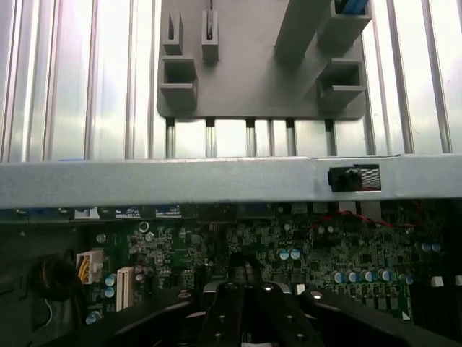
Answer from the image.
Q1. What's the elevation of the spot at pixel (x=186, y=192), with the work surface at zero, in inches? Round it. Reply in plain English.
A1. The spot at pixel (x=186, y=192) is 7 inches above the work surface.

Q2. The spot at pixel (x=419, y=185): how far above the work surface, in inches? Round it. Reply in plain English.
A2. Relative to the work surface, the height of the spot at pixel (x=419, y=185) is 7 inches.

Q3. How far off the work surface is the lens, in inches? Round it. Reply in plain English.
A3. The camera is 11 inches above the work surface.

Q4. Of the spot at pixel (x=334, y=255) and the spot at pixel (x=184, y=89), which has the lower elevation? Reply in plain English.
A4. Of the spot at pixel (x=334, y=255) and the spot at pixel (x=184, y=89), the spot at pixel (x=334, y=255) is lower.

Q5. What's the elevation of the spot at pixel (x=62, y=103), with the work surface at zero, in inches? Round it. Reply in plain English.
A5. The spot at pixel (x=62, y=103) is 0 inches above the work surface.

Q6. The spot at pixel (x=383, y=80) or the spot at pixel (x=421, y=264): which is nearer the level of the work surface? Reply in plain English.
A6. Of the spot at pixel (x=383, y=80) and the spot at pixel (x=421, y=264), the spot at pixel (x=383, y=80) is lower.

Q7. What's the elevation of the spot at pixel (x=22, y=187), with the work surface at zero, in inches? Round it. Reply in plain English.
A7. The spot at pixel (x=22, y=187) is 7 inches above the work surface.

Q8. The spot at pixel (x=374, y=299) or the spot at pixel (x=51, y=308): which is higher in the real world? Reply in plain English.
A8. Of the spot at pixel (x=374, y=299) and the spot at pixel (x=51, y=308), the spot at pixel (x=51, y=308) is higher.

